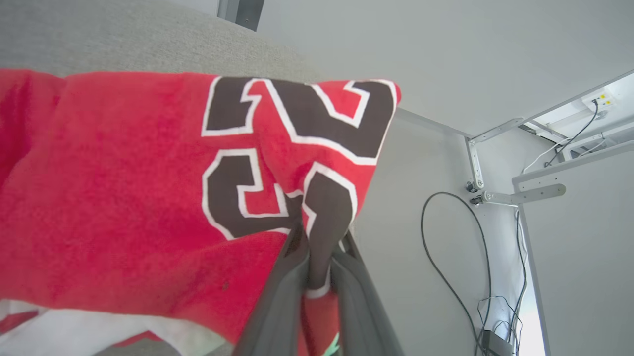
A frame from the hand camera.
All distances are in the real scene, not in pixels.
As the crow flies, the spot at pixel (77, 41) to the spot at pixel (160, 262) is 20.4 centimeters.
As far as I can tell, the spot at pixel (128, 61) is 20.6 centimeters from the camera.
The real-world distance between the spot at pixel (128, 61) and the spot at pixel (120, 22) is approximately 4.9 centimeters.
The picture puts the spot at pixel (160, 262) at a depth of 14.3 centimeters.
